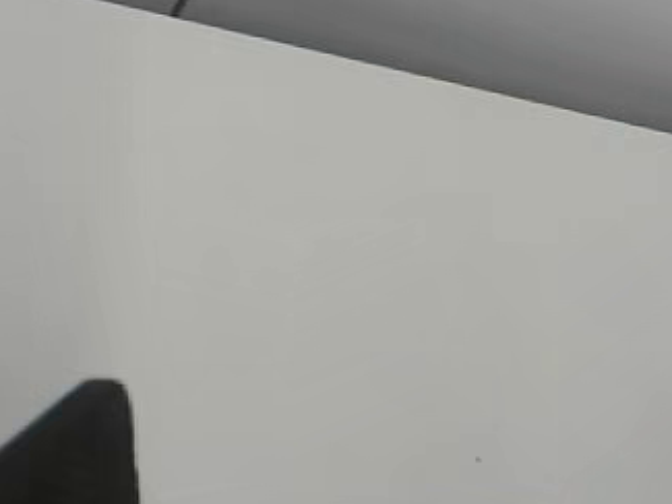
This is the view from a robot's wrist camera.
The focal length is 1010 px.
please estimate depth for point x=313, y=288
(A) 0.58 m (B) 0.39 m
B
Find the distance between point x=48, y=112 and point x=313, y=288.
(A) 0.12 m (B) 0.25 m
A
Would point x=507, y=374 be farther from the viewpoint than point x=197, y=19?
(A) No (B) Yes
A
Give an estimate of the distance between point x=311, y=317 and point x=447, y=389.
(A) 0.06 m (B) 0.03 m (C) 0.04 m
A
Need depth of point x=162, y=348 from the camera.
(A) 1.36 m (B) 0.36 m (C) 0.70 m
B
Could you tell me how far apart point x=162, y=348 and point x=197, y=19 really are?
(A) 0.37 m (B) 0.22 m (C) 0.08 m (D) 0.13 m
B
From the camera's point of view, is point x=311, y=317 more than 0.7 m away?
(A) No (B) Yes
A
